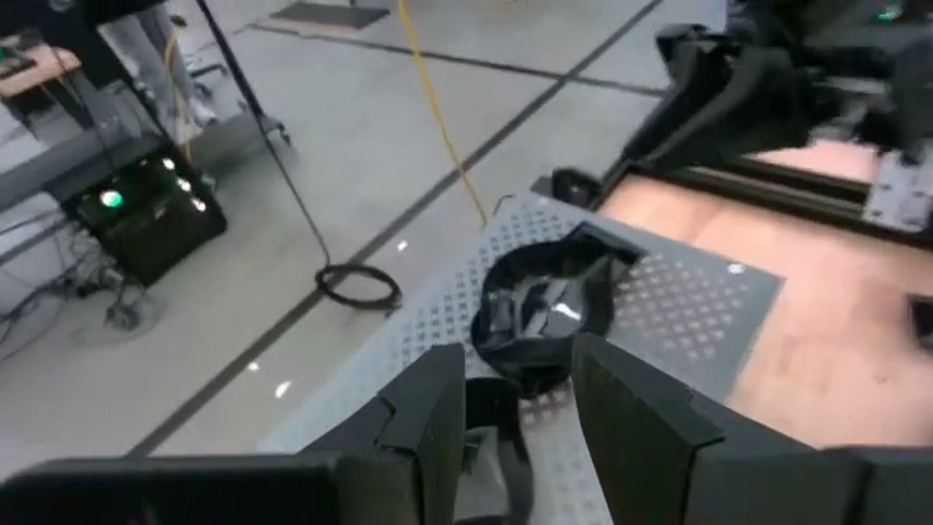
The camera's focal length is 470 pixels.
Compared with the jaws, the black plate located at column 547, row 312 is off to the right.
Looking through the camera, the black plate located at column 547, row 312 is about 13.0 in away.
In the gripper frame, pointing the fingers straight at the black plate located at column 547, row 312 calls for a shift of 1.7 in to the right and 3.4 in down.
